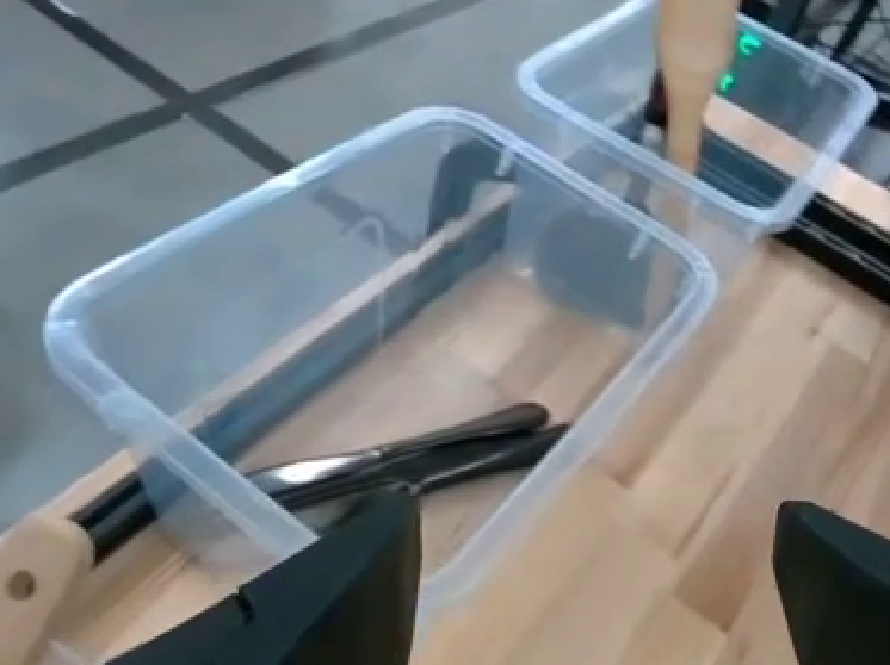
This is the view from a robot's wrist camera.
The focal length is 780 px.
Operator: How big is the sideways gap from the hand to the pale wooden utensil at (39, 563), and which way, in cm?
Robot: 14.1 left
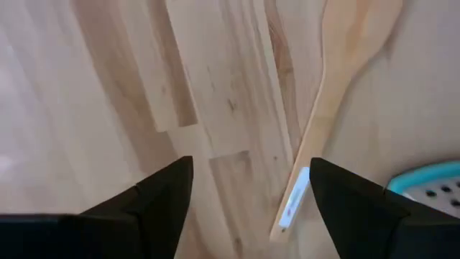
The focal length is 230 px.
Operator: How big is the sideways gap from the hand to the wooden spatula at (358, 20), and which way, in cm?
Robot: 10.4 right
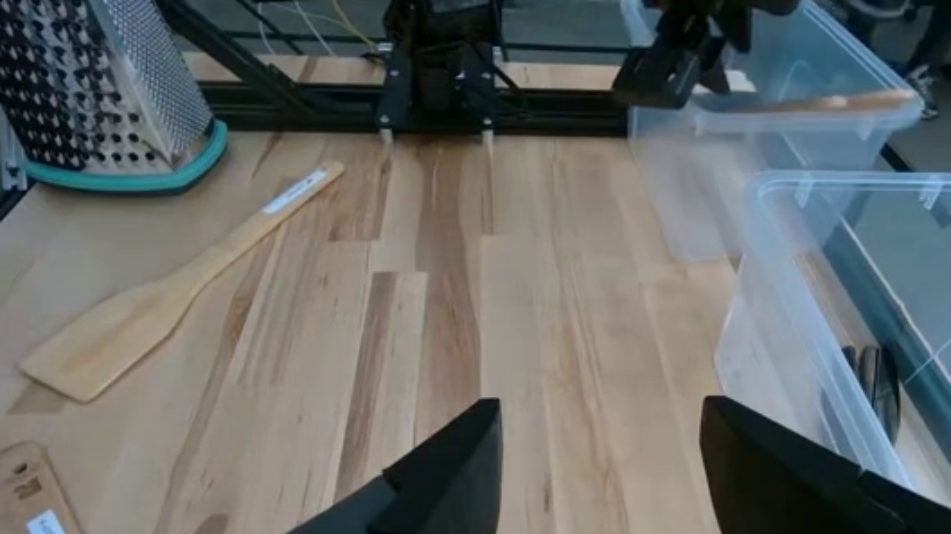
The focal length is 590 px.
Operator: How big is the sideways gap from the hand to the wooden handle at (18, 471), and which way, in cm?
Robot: 32.9 left
